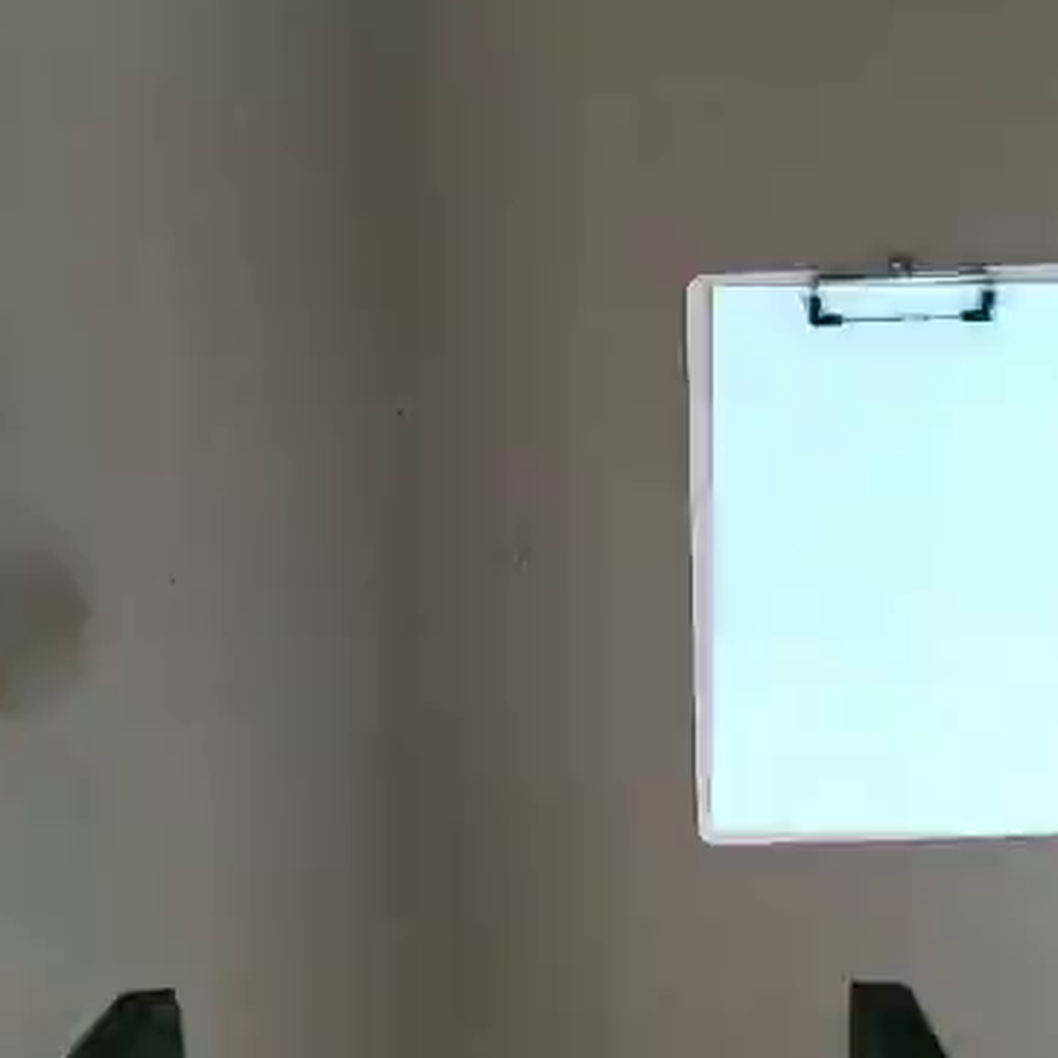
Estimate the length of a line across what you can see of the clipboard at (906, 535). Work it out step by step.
Actual span ≈ 30.8 cm
Edges: (901, 273), (912, 840)
Span in pixels = √((912 − 901)² + (840 − 273)²) = 567 px
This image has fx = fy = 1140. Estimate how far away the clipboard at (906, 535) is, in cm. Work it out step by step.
Distance from the camera = focal length × actual span ÷ span in pixels = 1140 × 30.8 ÷ 567 = 61.9 cm
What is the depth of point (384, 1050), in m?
0.653
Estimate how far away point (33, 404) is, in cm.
60.4
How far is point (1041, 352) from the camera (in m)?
0.592
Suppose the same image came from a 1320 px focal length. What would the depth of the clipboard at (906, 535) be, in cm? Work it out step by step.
Distance from the camera = focal length × actual span ÷ span in pixels = 1320 × 30.8 ÷ 567 = 71.7 cm
